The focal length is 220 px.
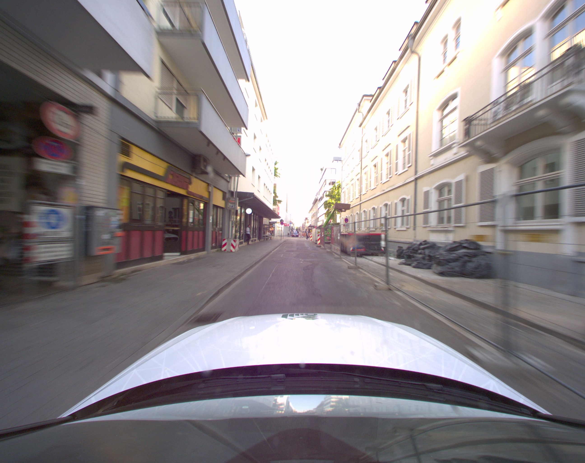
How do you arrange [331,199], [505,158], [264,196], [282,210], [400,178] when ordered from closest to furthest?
[505,158] → [400,178] → [264,196] → [331,199] → [282,210]

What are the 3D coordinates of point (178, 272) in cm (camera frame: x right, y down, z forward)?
(-368, 131, 684)

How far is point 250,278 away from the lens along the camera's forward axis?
722 cm

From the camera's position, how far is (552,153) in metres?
6.50

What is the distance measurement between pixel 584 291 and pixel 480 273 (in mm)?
2239

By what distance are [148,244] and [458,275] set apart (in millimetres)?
10647

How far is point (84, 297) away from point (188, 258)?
517 centimetres

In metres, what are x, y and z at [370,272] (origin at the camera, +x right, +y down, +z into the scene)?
(2.93, 1.64, 8.68)

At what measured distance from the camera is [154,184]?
23.2 feet

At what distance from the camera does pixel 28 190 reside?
5.01m

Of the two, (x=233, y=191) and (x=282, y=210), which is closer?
(x=233, y=191)

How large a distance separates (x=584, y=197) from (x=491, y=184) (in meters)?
2.67

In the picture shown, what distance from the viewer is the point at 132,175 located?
6115 mm

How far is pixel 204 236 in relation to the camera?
11213 millimetres

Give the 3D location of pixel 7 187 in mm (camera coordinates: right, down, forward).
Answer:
(-6536, -956, 4955)

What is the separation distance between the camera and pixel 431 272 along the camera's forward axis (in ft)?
28.6

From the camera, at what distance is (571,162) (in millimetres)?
5571

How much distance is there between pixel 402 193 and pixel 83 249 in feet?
52.1

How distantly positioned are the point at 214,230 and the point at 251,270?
511 cm

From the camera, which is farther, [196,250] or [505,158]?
[196,250]

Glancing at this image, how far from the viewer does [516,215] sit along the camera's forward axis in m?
7.46

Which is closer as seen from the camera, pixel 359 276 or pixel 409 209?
pixel 359 276

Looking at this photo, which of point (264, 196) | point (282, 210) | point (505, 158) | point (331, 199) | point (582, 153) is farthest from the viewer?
point (282, 210)
